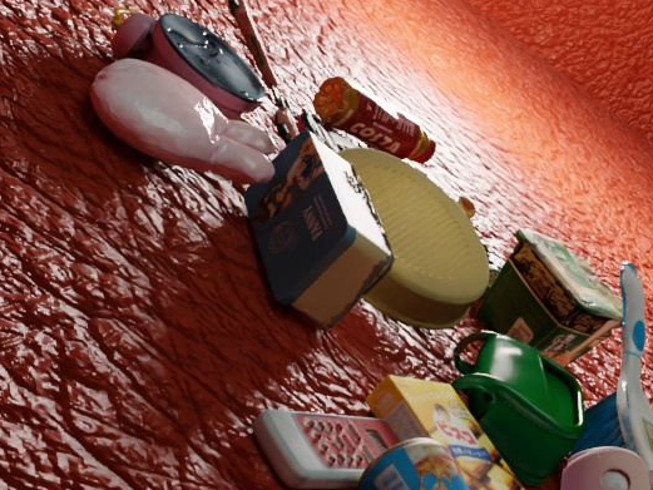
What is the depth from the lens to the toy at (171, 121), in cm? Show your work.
Edge pixels: (94, 77), (270, 177)
Physical span across the view ≈ 16.5 cm
Span in the image = sqrt((270 - 94)^2 + (177 - 77)^2) = 202 px
Focal length ≈ 1150 px
Distance = focal length * physical span / span in the image = 1150 * 16.5 / 202 = 93.9 cm
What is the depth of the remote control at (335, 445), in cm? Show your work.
Edge pixels: (253, 428), (399, 441)
Physical span across the view ≈ 9.6 cm
Span in the image = sqrt((399 - 253)^2 + (441 - 428)^2) = 147 px
Distance = focal length * physical span / span in the image = 1150 * 9.6 / 147 = 75.1 cm
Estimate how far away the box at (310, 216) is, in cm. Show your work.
Edge pixels: (249, 187), (361, 299)
Physical span across the view ≈ 12.7 cm
Span in the image = sqrt((361 - 249)^2 + (299 - 187)^2) = 158 px
Distance = focal length * physical span / span in the image = 1150 * 12.7 / 158 = 92.4 cm
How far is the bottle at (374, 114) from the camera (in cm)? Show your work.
Edge pixels: (318, 89), (430, 159)
Physical span across the view ≈ 15.7 cm
Span in the image = sqrt((430 - 318)^2 + (159 - 89)^2) = 132 px
Distance = focal length * physical span / span in the image = 1150 * 15.7 / 132 = 136.8 cm
